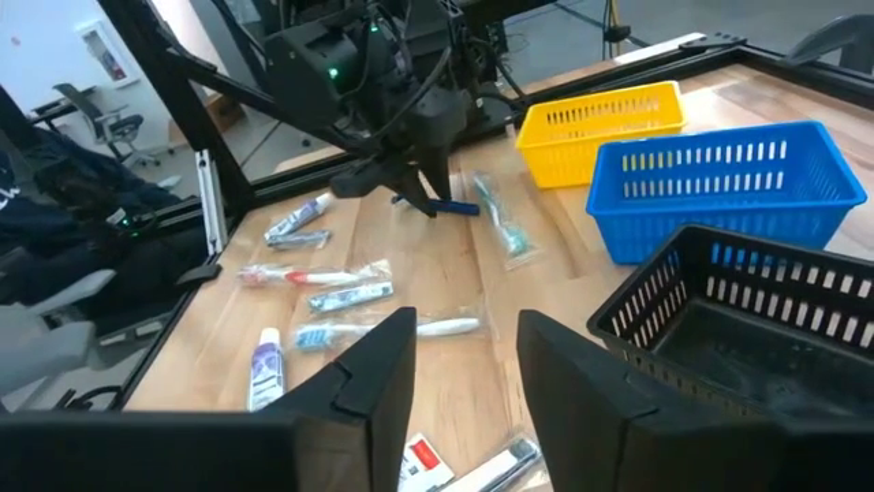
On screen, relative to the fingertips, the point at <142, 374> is lower.
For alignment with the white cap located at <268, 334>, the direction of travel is left.
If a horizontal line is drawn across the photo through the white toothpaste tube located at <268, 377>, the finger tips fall above it.
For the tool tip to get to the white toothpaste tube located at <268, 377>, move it 13.8 cm left, 15.8 cm down and 19.0 cm forward.
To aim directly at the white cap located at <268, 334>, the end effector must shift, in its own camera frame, down.
